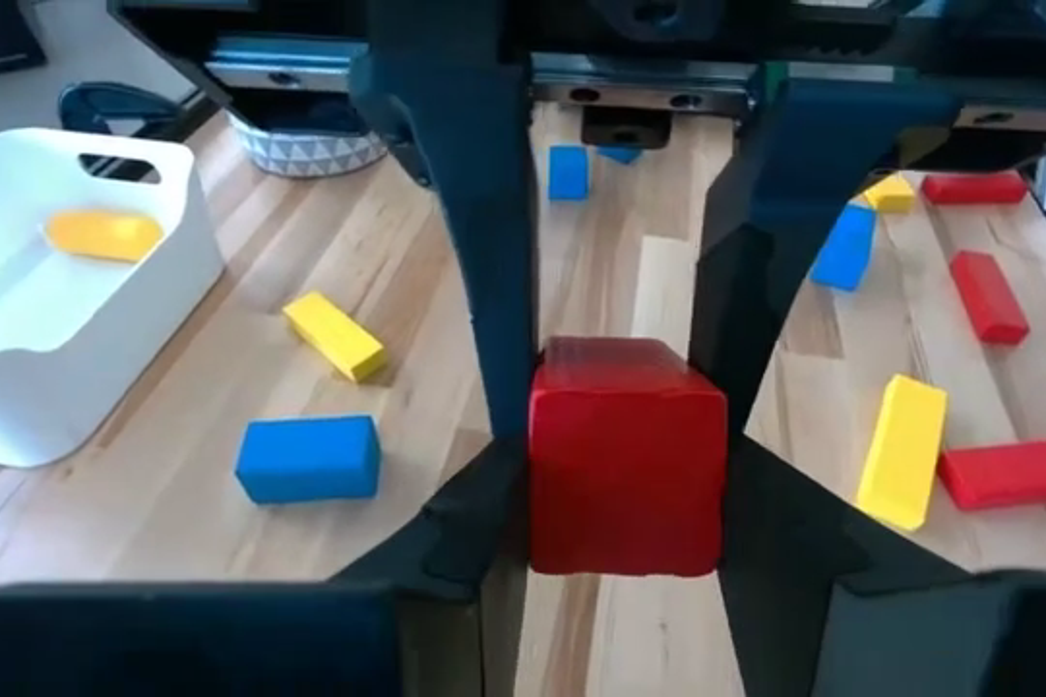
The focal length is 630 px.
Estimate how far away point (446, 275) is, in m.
0.44
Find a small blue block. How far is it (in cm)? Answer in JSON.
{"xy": [310, 457], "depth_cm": 29.7}
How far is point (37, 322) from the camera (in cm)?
39.4
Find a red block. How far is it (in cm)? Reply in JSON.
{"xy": [628, 426], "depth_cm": 9.3}
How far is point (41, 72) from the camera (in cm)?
262.4
